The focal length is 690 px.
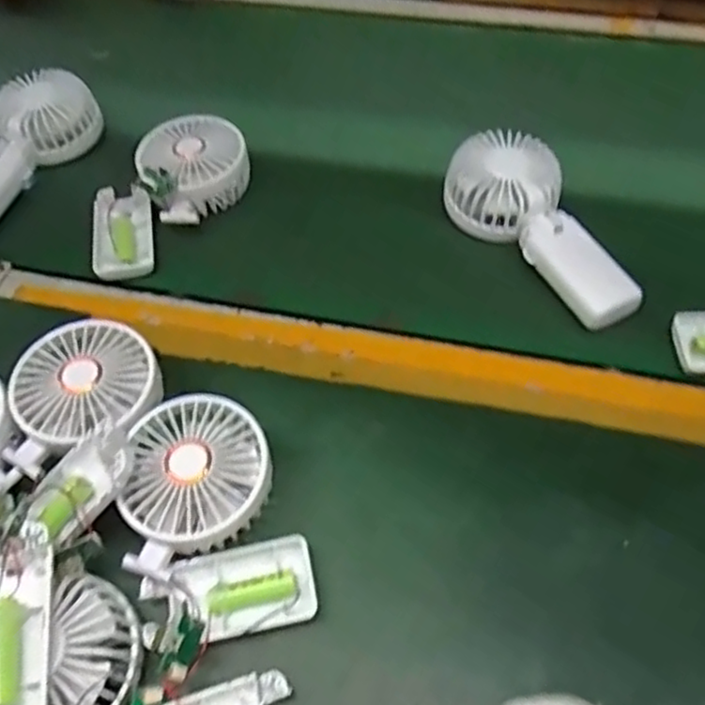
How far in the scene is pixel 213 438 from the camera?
402mm

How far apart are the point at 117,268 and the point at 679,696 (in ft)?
1.498

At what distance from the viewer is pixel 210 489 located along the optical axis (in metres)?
0.400

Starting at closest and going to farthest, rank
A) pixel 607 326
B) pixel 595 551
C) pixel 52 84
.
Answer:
pixel 595 551, pixel 607 326, pixel 52 84

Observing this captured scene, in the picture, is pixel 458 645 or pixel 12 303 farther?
pixel 12 303

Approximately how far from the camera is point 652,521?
0.404 meters

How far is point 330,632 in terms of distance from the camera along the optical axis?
0.379 metres

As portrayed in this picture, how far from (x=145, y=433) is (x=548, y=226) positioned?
1.032 ft

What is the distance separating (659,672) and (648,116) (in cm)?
49.4

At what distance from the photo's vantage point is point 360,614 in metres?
0.385

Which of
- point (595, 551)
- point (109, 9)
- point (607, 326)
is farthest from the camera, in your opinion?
point (109, 9)

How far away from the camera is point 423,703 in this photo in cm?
36.1

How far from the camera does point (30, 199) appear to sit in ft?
1.937

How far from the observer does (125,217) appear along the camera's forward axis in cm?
56.0

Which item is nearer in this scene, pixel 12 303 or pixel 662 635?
pixel 662 635

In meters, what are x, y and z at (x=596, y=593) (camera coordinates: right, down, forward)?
(0.137, 0.136, 0.387)

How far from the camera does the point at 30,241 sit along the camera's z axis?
588mm

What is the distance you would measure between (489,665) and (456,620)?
28mm

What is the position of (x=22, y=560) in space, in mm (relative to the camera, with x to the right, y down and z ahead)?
(-168, 106, 351)

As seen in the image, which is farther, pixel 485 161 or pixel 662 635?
pixel 485 161

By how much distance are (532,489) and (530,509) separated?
12mm

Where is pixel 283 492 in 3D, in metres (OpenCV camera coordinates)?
(-0.042, 0.085, 0.417)

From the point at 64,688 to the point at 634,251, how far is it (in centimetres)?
45.9
